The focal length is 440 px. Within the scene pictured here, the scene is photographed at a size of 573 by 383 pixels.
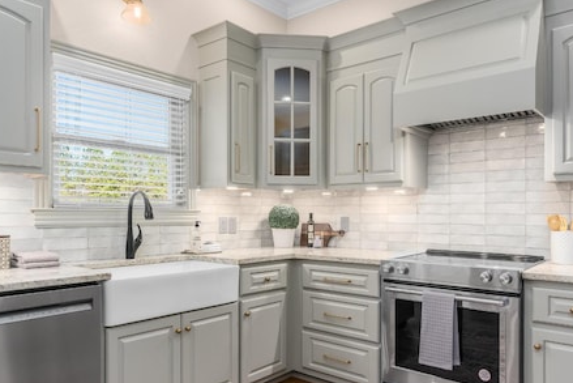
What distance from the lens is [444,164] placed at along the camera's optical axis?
323cm

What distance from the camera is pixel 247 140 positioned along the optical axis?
353 cm

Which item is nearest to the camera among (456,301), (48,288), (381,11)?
(48,288)

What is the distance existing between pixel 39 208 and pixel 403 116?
228cm

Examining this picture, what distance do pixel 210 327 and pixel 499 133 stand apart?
7.50 feet

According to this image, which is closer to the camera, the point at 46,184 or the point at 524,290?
the point at 524,290

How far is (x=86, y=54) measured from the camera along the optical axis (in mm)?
2885

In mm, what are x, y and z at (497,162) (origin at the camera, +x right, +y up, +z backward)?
(1451, 195, -2961)

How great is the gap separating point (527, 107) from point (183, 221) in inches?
94.4

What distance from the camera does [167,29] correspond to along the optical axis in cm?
337

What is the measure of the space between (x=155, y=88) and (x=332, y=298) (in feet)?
6.37

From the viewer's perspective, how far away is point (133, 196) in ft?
9.75

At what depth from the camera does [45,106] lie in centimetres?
236

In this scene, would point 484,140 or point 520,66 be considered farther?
point 484,140

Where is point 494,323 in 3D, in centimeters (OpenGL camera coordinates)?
(112, -71, -229)

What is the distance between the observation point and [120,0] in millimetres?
3089

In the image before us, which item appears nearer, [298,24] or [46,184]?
[46,184]

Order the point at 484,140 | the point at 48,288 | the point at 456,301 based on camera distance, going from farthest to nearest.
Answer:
1. the point at 484,140
2. the point at 456,301
3. the point at 48,288

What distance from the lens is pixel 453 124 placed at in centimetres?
306

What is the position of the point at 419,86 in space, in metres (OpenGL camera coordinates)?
(0.87, 0.67, -2.85)

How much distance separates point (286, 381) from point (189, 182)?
166cm

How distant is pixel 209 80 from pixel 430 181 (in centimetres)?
186

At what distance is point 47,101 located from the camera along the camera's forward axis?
7.78 feet
